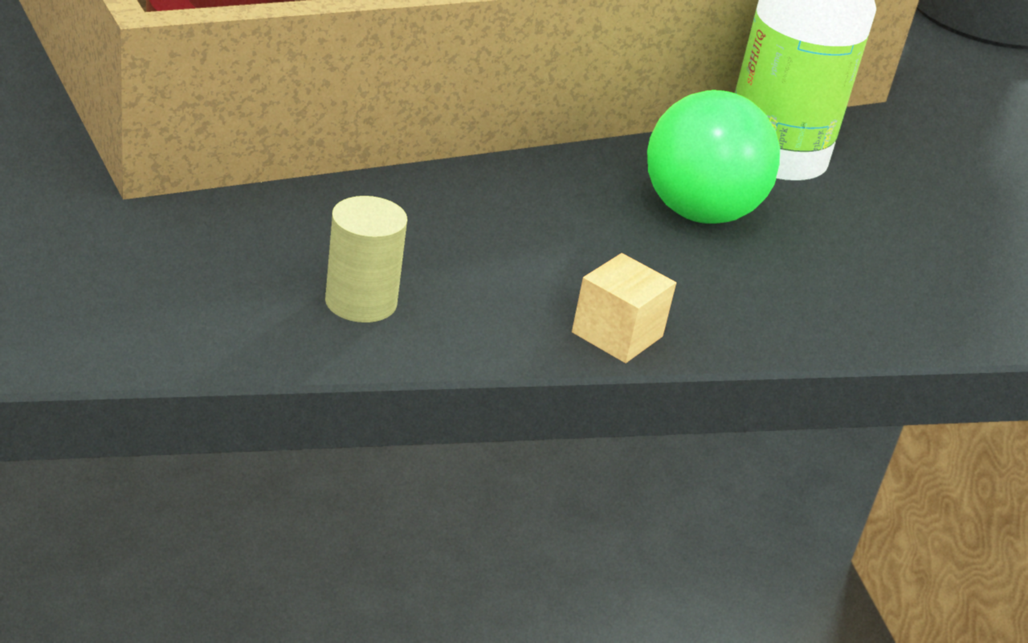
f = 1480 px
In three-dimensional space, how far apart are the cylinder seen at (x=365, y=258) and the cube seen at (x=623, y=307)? ~9.6 centimeters
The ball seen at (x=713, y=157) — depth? ~61.0 centimeters
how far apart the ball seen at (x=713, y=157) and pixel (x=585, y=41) ~9.1 centimeters
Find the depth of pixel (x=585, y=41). ~65.9 centimeters
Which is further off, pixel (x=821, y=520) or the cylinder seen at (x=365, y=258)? pixel (x=821, y=520)
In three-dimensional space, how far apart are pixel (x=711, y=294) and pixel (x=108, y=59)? ~25.7 centimeters
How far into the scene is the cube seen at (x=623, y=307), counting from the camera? ~54.7 centimeters
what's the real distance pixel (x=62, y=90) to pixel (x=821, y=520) ~117.4 centimeters
